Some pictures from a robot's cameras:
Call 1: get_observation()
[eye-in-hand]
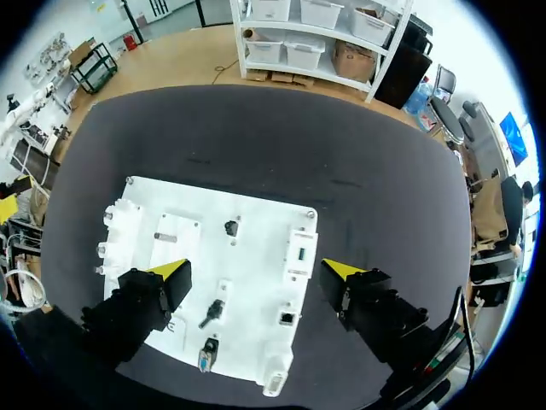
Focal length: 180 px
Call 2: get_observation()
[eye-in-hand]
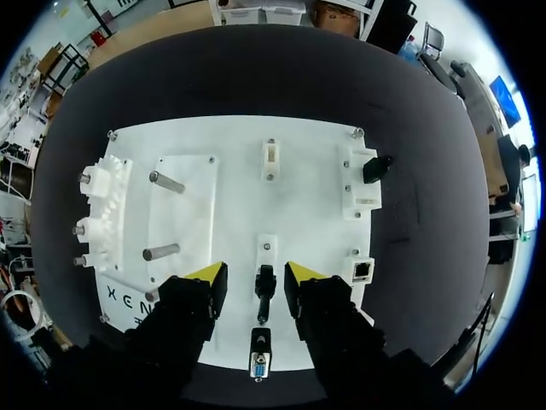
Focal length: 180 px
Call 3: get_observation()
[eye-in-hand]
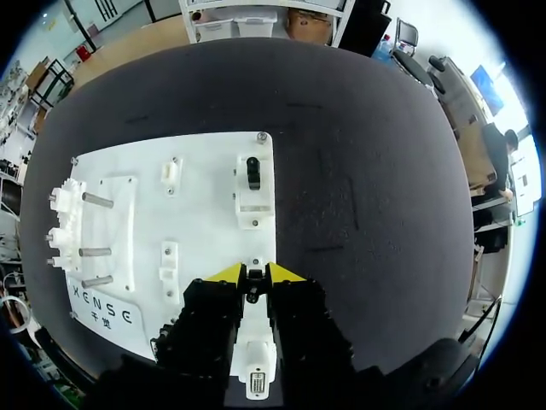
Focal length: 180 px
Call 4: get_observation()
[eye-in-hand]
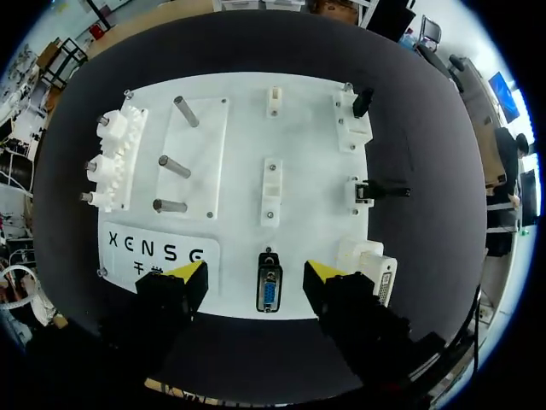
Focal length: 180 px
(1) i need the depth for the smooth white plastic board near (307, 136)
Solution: The smooth white plastic board near (307, 136) sits about 0.16 meters away.
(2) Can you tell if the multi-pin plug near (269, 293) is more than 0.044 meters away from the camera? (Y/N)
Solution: Y.
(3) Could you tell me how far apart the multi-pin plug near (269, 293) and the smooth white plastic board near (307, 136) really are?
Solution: 0.14 meters or so.
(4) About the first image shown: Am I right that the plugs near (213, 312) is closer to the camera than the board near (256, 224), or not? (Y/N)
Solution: Y.
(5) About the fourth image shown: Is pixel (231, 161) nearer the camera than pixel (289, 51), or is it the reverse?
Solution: Pixel (231, 161) is closer.
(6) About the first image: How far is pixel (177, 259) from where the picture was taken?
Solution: It's 0.20 meters away.
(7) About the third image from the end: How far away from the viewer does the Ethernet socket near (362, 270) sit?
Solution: The Ethernet socket near (362, 270) sits about 0.12 meters away.
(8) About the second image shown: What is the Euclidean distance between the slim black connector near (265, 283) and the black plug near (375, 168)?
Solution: 0.11 meters
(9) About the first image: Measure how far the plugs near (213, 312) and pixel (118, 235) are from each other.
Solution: About 0.17 meters.
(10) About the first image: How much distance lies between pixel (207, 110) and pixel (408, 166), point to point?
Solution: About 0.38 meters apart.
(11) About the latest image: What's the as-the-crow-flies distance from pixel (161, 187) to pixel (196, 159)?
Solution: It's about 0.04 meters.
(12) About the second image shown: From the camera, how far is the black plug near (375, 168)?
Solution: It's 0.11 meters away.
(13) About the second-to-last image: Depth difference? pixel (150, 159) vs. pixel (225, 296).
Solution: It's 0.08 meters farther away.
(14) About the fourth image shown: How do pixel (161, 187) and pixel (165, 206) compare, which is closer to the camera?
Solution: Pixel (165, 206) is closer to the camera.
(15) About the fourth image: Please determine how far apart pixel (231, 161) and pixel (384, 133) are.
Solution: About 0.18 meters, straight-line.
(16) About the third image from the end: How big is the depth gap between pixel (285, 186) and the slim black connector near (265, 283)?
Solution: Estimated 0.04 meters.
